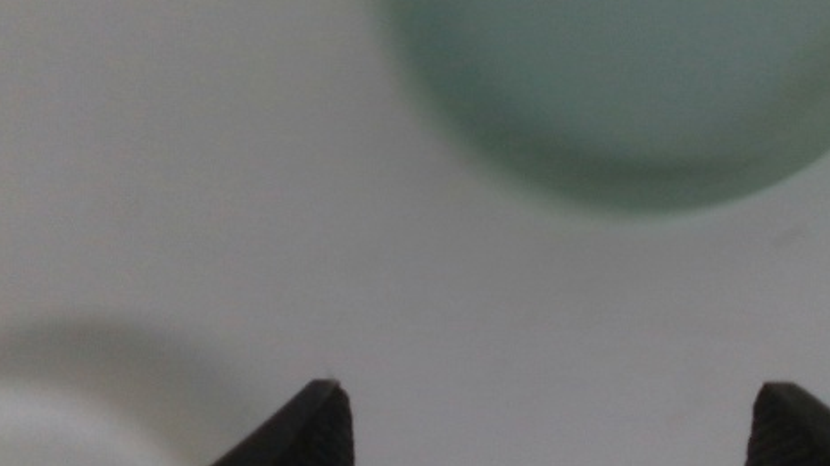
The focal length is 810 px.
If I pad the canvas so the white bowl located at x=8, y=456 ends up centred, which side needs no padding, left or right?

right

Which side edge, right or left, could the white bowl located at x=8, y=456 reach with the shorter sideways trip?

left

